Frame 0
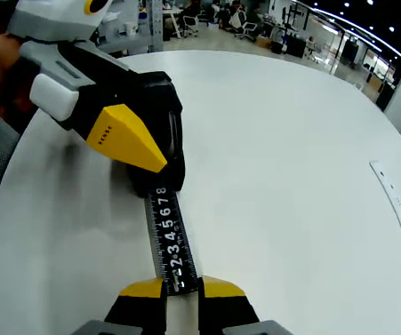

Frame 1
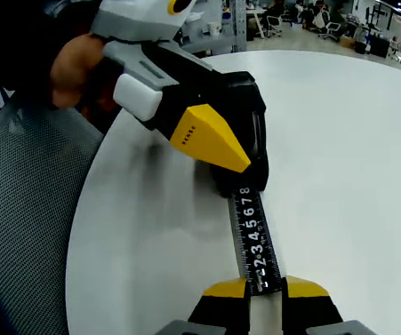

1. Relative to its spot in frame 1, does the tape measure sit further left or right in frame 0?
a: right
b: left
b
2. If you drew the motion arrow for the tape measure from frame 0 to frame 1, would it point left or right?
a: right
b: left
a
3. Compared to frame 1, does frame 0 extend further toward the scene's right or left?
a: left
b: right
b
